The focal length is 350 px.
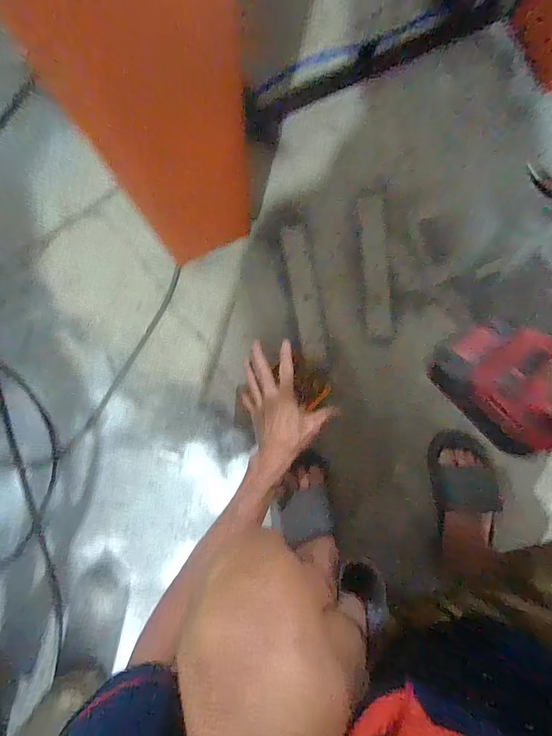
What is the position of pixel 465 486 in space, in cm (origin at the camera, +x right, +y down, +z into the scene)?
(31.5, 19.6, 58.8)

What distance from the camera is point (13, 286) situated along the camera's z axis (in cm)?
61.0

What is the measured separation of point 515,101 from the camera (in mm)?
683

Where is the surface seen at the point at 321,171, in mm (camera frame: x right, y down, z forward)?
(81, -351, 634)

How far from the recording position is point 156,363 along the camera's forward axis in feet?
2.004

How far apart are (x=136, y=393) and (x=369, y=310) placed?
432 millimetres

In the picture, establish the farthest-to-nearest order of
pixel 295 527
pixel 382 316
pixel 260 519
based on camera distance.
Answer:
1. pixel 382 316
2. pixel 295 527
3. pixel 260 519

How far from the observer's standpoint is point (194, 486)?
0.612 meters

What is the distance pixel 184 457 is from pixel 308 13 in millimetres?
814

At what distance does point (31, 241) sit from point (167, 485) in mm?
480

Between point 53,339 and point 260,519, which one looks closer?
point 260,519

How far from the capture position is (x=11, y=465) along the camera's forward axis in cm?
60.2

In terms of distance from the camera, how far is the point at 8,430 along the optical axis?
60.2 centimetres

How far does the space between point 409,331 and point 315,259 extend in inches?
8.21

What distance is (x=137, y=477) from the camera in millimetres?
603

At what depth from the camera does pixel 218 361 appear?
0.617 metres

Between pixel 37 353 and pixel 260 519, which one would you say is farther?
pixel 37 353

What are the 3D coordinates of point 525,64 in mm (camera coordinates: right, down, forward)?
(456, -556, 648)

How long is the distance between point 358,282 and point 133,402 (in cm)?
44.5

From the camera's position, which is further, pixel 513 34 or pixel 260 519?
pixel 513 34

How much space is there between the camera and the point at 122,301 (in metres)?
0.613

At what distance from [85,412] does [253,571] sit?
0.502m

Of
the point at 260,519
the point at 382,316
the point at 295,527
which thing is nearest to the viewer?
the point at 260,519
